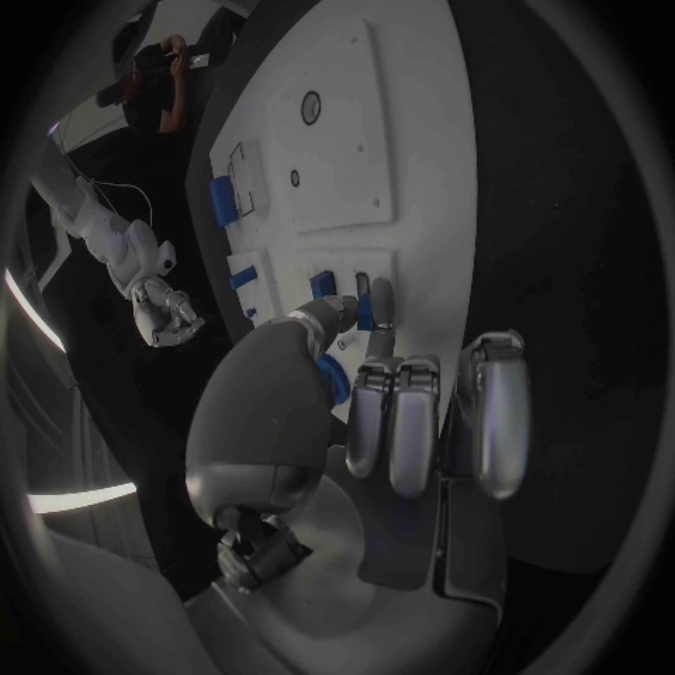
the surface at (214, 263) distance from lens - 48 centimeters
nearest to cam (the surface at (249, 222)|the board seen at (338, 156)) - the board seen at (338, 156)
the surface at (483, 165) distance from lens - 7 centimeters
the surface at (310, 151) z-depth - 12 centimeters
camera distance difference the surface at (321, 235) vs the surface at (439, 352) - 3 centimeters
camera depth of the surface at (224, 184) - 22 centimeters
